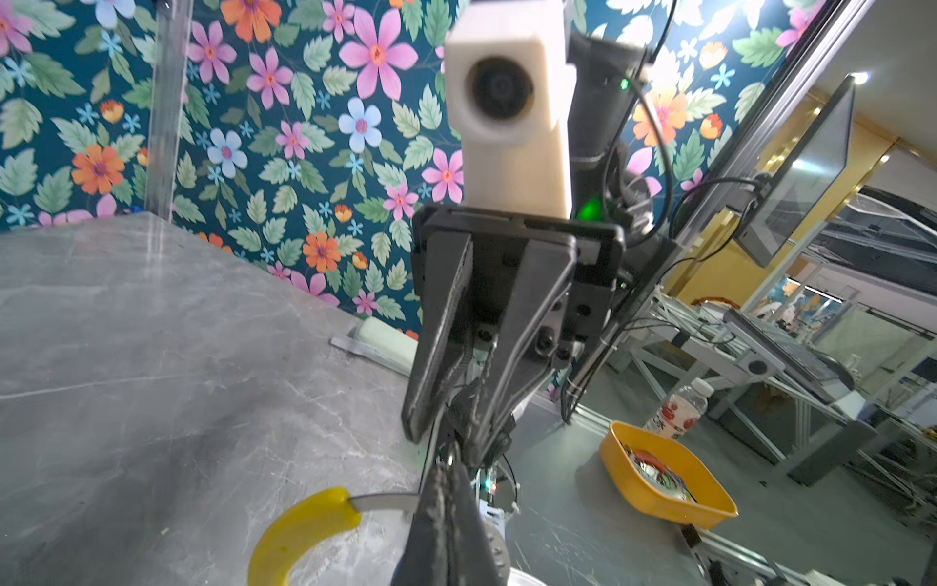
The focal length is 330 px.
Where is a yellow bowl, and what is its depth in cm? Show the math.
Location: (704, 513)
Edge pixels: (601, 456), (734, 503)
Size in pixels = √((734 - 601)² + (503 - 456)²) = 141 px
Physical size ≈ 26.2 cm
Depth = focal length · physical size / size in pixels = 330 · 26.2 / 141 = 61.3 cm
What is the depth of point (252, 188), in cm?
71.1
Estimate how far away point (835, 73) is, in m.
0.529
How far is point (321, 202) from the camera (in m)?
0.707
